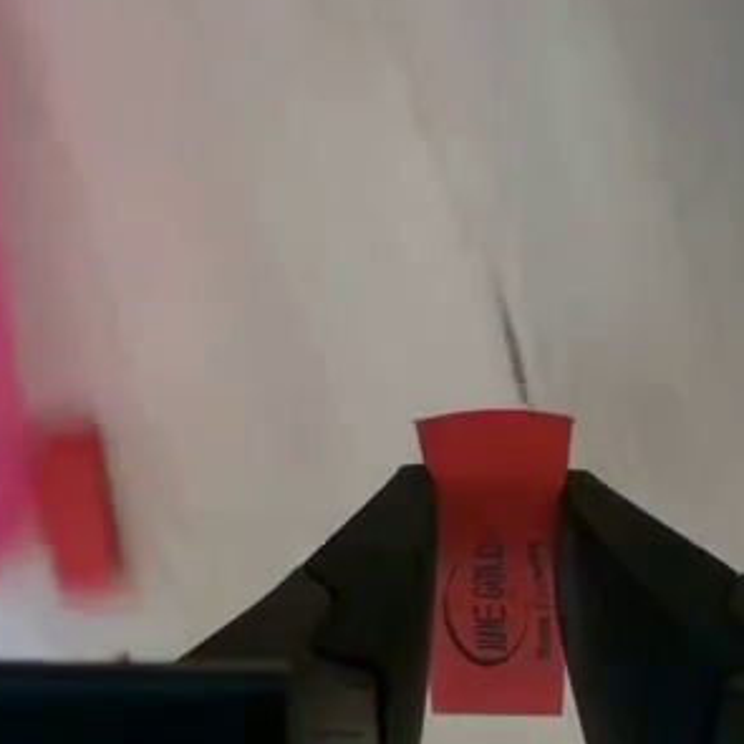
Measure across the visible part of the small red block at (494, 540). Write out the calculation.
Physical span ~ 4.1 cm
Edge pixels: (494, 409), (494, 714)
Span in the image = 714 - 409 = 305 px
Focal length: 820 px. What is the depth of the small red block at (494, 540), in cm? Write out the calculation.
Depth = focal length * physical span / span in the image = 820 * 4.1 / 305 = 11.0 cm
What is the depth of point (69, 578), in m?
0.235
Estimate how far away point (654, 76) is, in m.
0.178
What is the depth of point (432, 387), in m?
0.199
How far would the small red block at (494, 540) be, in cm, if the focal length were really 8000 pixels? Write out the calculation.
Depth = focal length * physical span / span in the image = 8000 * 4.1 / 305 = 107.5 cm
